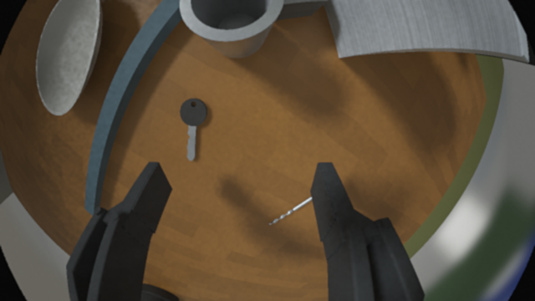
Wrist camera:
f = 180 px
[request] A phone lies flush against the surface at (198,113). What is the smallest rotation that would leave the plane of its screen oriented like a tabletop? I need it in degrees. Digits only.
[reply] 0
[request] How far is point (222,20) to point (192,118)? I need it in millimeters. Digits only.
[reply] 72
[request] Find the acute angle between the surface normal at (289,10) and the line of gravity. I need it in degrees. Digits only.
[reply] 90
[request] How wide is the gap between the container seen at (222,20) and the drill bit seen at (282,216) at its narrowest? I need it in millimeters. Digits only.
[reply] 128
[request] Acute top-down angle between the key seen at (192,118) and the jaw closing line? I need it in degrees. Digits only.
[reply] 88
